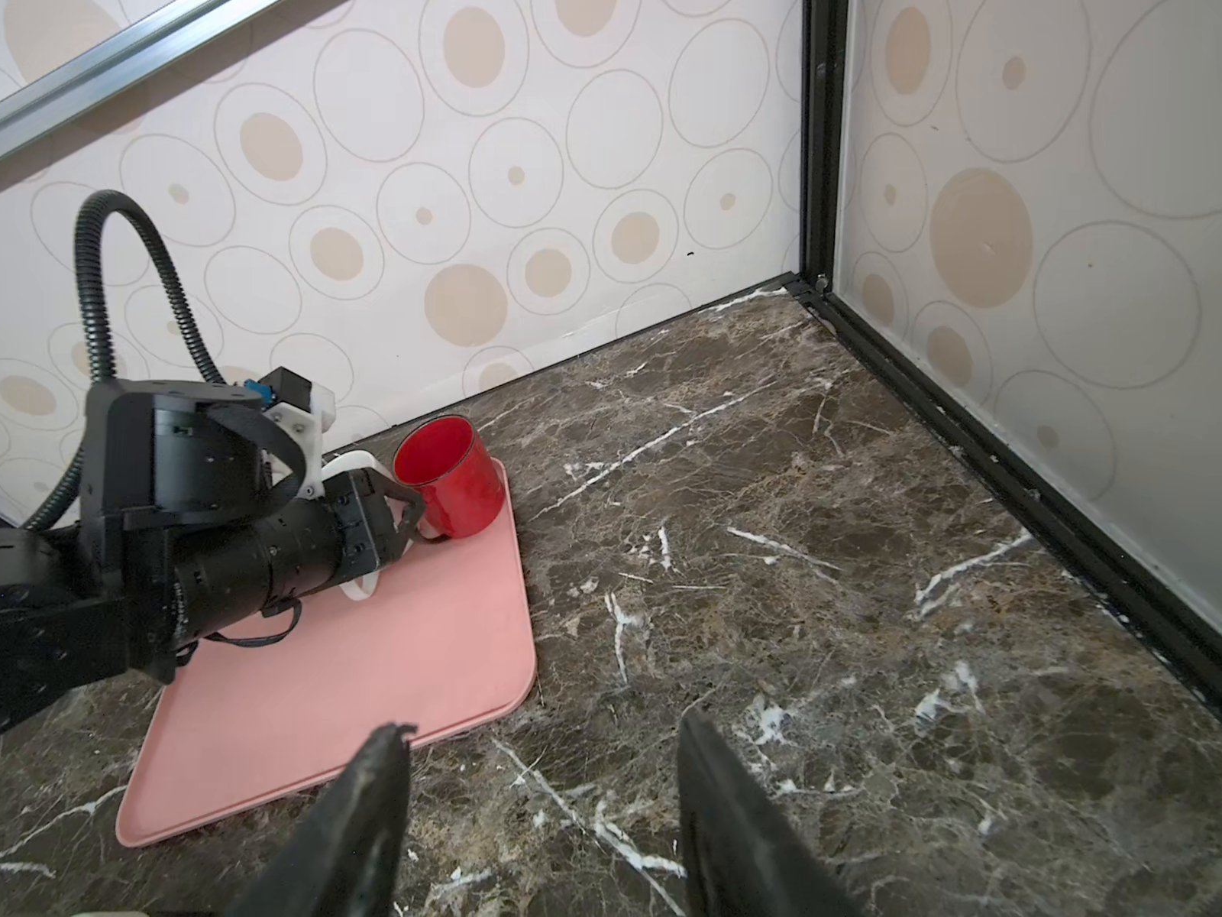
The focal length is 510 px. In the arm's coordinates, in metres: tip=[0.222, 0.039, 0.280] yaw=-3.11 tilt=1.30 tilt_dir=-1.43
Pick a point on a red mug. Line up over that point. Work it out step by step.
Red mug: at (458, 494)
Going straight down, the gripper lands: below the picture
Error right in the picture ≈ -0.154 m
Error up in the picture ≈ 0.287 m
Picture right, in the arm's axes = (cos(yaw), sin(yaw)) = (cos(-3.11), sin(-3.11)) = (-1.000, -0.032)
Picture up, in the arm's axes = (-sin(yaw), cos(yaw)) = (0.032, -1.000)
Move = error right × picture right + error up × picture up = -0.154 × (-1.000, -0.032) + 0.287 × (0.032, -1.000) = (0.163, -0.282) m
Target = tip + move = (0.222, 0.039) + (0.163, -0.282) = (0.385, -0.243) m
Distance to move = √(0.163² + (-0.282)²) = 0.326 m
Lined up already (within 0.02 m)? 0.326 ≥ 0.02, so no
